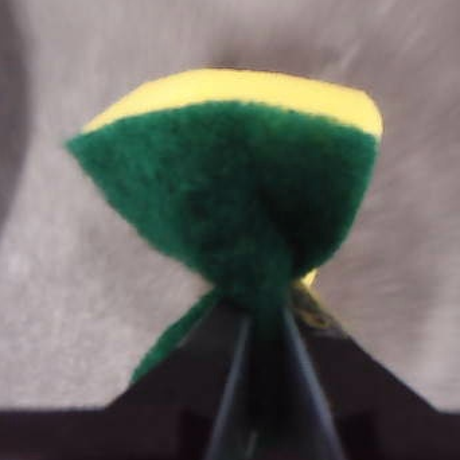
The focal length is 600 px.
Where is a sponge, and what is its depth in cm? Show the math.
Location: (238, 171)
Endpoints: (137, 230), (374, 158)
Size in the image = sqrt((374 - 137)**2 + (230 - 158)**2) = 248 px
True size ~ 5.7 cm
Distance = focal length * true size / size in the image = 600 * 5.7 / 248 = 13.8 cm
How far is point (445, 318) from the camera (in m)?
0.181
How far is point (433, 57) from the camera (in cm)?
18.2
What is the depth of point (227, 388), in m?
0.086
